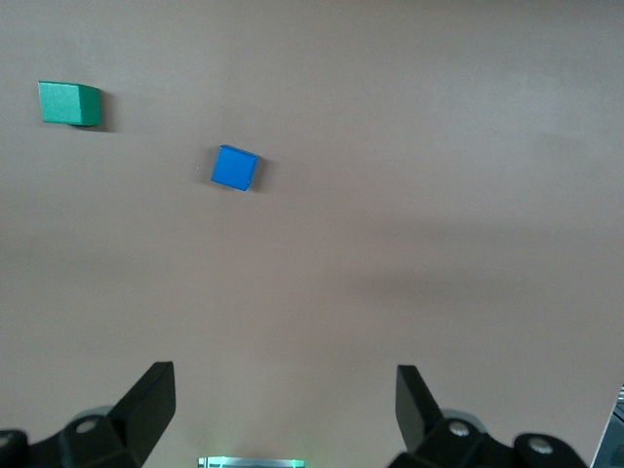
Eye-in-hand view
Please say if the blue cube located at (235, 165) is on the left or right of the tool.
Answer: From what I can see, left.
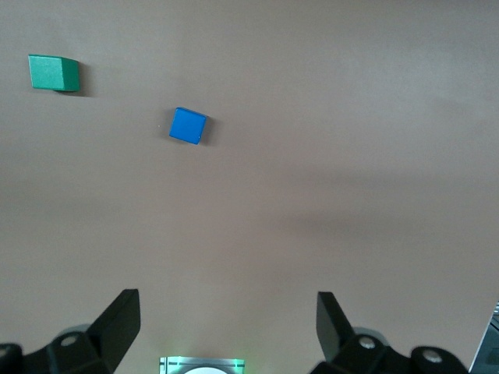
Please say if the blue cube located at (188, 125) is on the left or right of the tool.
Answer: From what I can see, left.
